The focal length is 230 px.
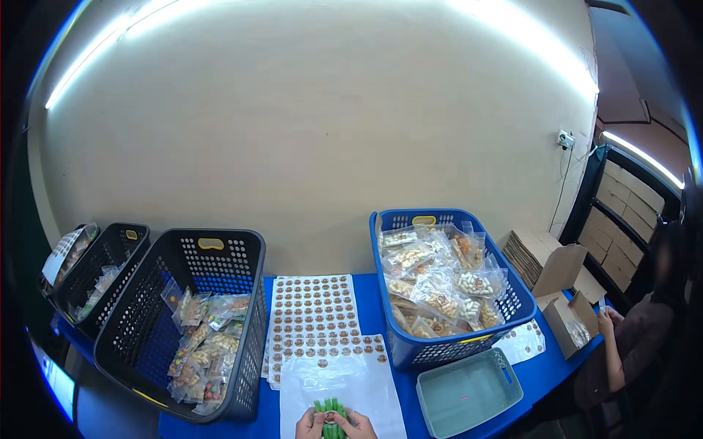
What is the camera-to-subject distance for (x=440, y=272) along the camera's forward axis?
683 millimetres

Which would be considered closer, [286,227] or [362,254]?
[286,227]

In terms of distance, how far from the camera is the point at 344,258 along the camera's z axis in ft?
3.048

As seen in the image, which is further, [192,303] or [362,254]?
[362,254]

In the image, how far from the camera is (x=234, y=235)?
2.063ft

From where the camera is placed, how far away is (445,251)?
0.752 m

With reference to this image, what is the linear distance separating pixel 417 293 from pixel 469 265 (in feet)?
1.017

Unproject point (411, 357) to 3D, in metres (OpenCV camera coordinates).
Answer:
(0.159, 0.380, 0.539)

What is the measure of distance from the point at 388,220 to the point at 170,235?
812mm

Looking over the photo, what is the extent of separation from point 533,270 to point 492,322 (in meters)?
0.521

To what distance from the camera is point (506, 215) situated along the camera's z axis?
0.979 metres

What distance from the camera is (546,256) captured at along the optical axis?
834 millimetres

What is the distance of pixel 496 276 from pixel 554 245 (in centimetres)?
78.3

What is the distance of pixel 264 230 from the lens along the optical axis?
0.812 metres

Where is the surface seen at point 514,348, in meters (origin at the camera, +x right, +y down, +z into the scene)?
(0.632, 0.498, 0.617)

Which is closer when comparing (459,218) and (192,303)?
(192,303)

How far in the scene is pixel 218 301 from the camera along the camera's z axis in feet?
2.091

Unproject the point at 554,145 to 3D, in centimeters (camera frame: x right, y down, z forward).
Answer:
(101.0, -39.4, 74.8)

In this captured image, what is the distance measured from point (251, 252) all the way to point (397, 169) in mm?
594

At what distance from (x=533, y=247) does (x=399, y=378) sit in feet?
3.028

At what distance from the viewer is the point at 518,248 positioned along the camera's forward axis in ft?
3.123
